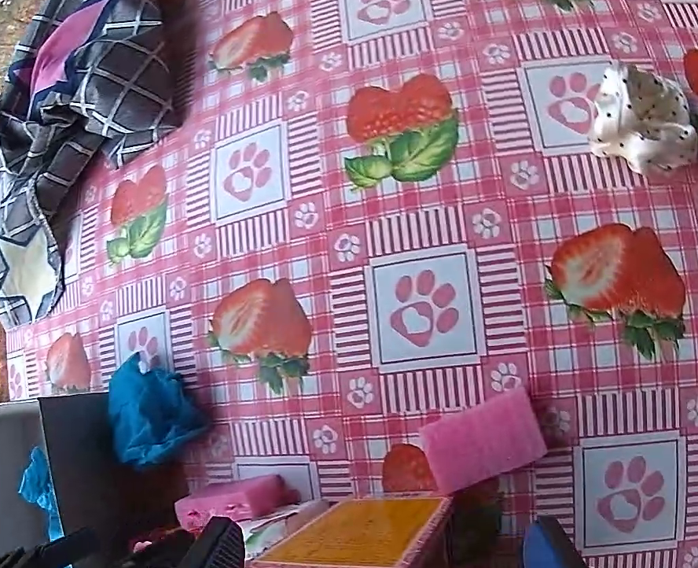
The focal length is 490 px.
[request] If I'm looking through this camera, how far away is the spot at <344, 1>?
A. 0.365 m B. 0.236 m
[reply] A
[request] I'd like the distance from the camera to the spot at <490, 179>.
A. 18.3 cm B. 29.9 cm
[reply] B
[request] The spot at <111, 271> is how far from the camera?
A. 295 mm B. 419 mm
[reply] B
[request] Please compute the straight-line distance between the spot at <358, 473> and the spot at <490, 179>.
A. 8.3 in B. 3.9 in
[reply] A
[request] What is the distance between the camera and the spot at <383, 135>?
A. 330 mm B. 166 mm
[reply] A
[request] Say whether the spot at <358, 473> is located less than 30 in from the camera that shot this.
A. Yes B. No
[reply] A
